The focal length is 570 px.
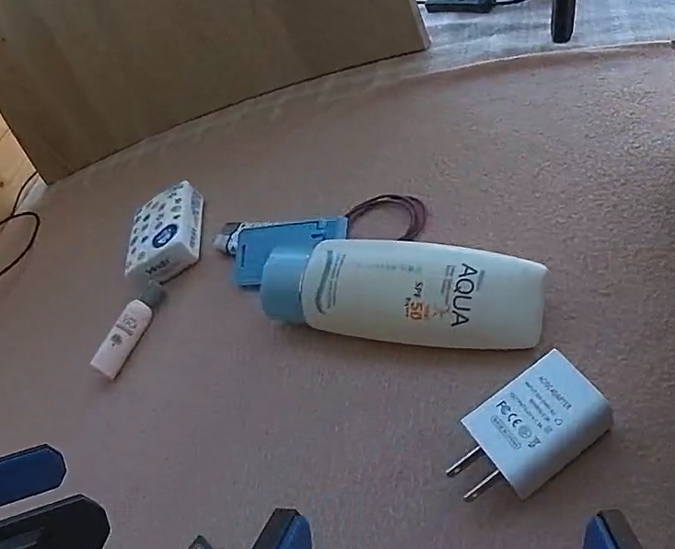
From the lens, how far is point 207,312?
1.162 ft

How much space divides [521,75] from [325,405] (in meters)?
0.259

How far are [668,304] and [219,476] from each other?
227 millimetres

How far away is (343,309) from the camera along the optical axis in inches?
10.54

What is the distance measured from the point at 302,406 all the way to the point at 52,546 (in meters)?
0.149

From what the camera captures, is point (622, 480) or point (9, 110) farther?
point (9, 110)

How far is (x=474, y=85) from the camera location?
37.9cm

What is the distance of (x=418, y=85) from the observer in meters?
0.409

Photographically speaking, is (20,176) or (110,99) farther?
(20,176)

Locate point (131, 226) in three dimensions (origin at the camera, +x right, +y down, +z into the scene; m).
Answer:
(-0.187, -0.048, 0.491)

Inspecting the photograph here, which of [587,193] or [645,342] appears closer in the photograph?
[645,342]

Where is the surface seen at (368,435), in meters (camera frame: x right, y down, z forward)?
(0.013, 0.070, 0.244)

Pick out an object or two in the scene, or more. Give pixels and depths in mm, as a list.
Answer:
- white charger (529,424): 188 mm

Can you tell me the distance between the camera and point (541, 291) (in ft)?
0.743

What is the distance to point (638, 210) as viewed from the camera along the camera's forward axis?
0.822ft

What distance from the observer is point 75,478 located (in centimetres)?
32.6

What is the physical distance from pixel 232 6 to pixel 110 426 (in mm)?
363

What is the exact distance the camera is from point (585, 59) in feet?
1.137
